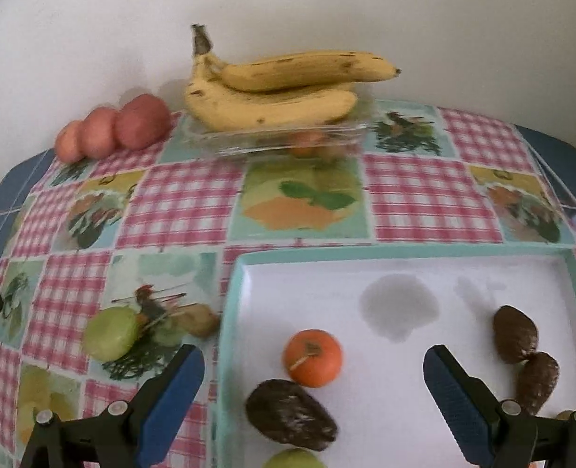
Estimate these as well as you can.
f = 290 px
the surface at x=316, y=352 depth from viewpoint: 150 millimeters
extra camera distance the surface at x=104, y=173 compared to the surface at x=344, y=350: 158 millimeters
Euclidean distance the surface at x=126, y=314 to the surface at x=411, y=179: 279 millimeters
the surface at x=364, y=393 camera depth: 159 millimeters
